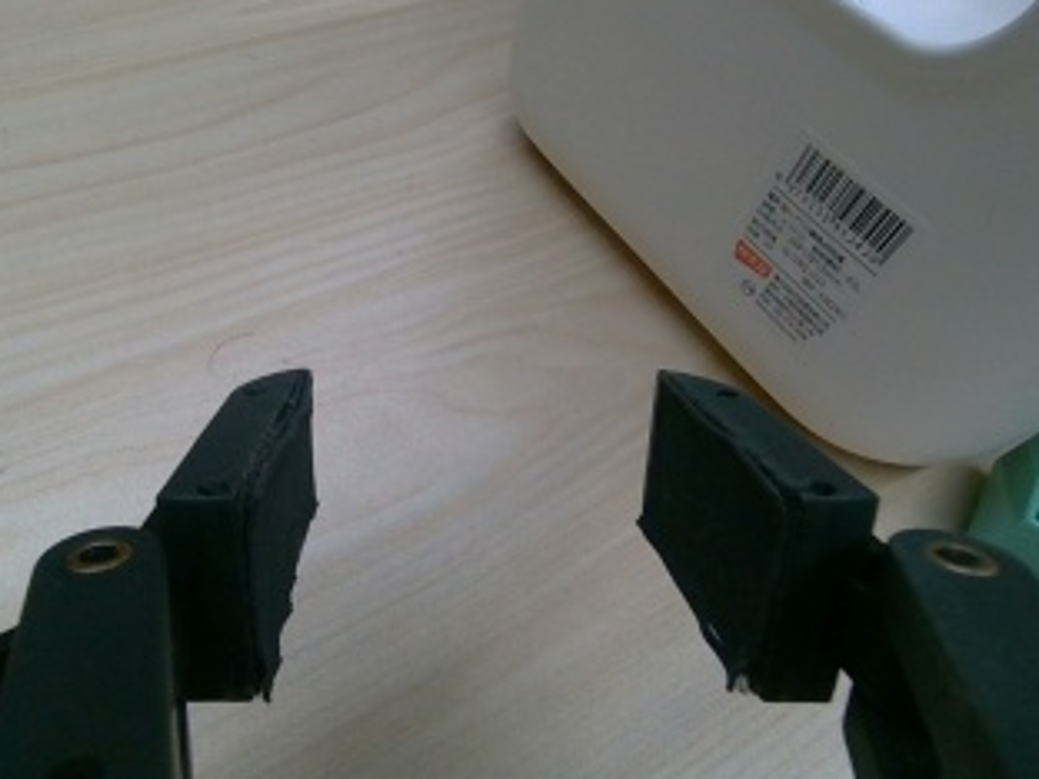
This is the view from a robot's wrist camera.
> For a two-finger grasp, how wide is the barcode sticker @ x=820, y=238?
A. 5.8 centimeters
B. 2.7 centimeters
B
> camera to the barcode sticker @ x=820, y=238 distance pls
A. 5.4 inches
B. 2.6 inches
A
